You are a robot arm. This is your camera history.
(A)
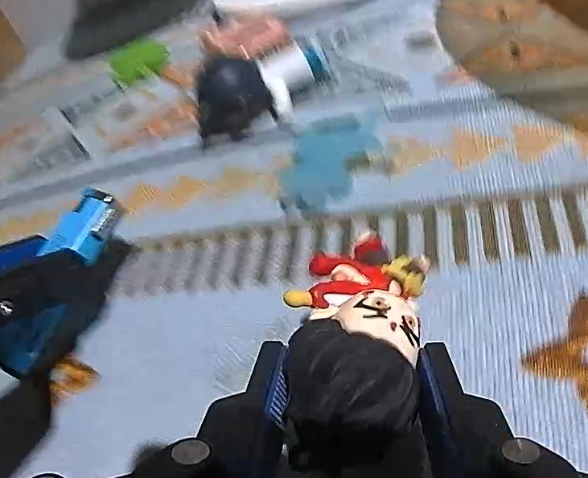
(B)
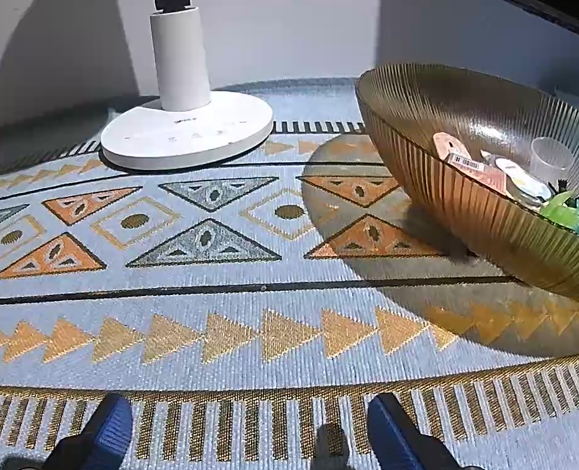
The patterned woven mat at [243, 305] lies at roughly 0.179 meters from the camera.
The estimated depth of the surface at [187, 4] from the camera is 0.293 meters.
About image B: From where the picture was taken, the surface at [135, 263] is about 0.201 meters away.
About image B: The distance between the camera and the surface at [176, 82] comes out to 0.325 meters.
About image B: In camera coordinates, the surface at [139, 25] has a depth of 0.352 meters.
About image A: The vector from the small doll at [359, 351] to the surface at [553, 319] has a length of 0.070 meters.
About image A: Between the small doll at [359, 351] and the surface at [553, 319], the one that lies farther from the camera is the surface at [553, 319].
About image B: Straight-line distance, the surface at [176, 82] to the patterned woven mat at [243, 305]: 0.243 meters.
